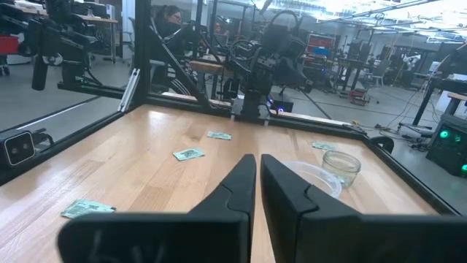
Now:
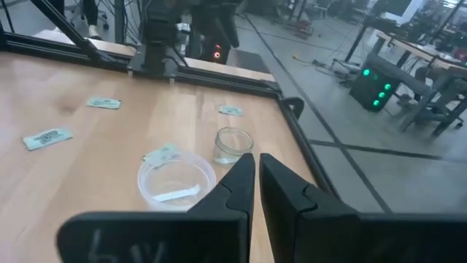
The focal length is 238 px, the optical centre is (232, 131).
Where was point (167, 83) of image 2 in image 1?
[262, 125]
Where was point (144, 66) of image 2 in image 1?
[242, 112]
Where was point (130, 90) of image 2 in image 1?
[235, 129]
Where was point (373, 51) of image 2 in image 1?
[448, 112]
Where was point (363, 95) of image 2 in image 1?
[444, 159]
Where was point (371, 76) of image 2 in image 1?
[451, 138]
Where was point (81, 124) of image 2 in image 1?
[207, 147]
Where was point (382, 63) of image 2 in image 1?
[463, 123]
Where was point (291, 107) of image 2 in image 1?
[380, 145]
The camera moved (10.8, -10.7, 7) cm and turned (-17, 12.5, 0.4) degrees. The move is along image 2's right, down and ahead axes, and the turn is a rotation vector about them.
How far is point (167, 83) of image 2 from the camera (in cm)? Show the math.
Match in image 1: (262, 125)
Lens distortion: small
Corrected for the turn = (262, 125) rotated by (17, -12.5, -0.4) degrees = (209, 51)
Disparity in x = 209 - 167 = 42 px
Pixels from centre = 209 - 232 = -23 px
Depth = (focal length * move right - pixels from centre * move ahead) / disparity = (238 * 10.8 - (-23) * 7) / 42 = (2570.4 - (-161)) / 42 = 2731.4 / 42 = 65.0 cm
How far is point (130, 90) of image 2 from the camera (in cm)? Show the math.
Match in image 1: (235, 129)
Lens distortion: small
Corrected for the turn = (235, 129) rotated by (17, -12.5, -0.4) degrees = (181, 55)
Disparity in x = 181 - 130 = 51 px
Pixels from centre = 181 - 232 = -51 px
Depth = (focal length * move right - pixels from centre * move ahead) / disparity = (238 * 10.8 - (-51) * 7) / 51 = (2570.4 - (-357)) / 51 = 2927.4 / 51 = 57.4 cm
